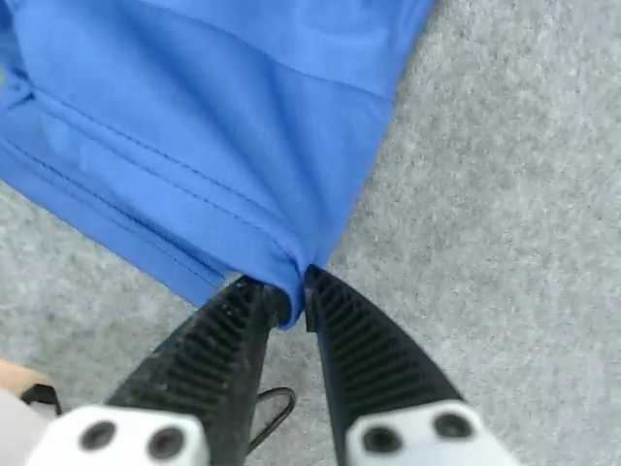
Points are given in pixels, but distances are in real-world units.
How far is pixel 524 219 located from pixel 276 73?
0.18m

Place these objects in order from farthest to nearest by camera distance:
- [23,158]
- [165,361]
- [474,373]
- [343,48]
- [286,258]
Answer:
[474,373] → [343,48] → [23,158] → [286,258] → [165,361]

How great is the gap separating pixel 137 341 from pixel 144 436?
0.470 ft

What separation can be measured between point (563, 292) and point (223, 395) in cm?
28.5

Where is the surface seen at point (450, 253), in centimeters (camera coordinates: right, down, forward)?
(8.5, 1.6, 25.7)

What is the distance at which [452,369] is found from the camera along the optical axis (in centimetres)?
27.9

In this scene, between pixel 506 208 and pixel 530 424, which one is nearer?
pixel 506 208

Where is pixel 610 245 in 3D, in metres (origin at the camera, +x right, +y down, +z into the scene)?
(0.210, 0.013, 0.304)

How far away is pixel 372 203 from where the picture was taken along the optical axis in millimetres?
232

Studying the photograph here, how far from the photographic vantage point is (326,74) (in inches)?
7.76

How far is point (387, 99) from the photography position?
8.14 inches

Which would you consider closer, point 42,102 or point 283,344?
point 42,102

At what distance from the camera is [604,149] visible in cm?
28.0

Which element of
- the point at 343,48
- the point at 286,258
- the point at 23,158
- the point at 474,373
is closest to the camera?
the point at 286,258

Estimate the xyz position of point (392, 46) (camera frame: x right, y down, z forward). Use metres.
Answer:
(0.040, -0.083, 0.203)

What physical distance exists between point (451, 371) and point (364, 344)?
207mm

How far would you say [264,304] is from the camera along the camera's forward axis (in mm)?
121

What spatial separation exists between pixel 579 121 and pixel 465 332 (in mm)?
145

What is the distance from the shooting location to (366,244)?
23.7cm

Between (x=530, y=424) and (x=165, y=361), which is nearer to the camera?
(x=165, y=361)

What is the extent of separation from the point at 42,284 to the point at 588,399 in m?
0.38

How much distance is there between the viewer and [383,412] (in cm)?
8.2

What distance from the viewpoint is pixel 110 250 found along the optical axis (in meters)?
0.19
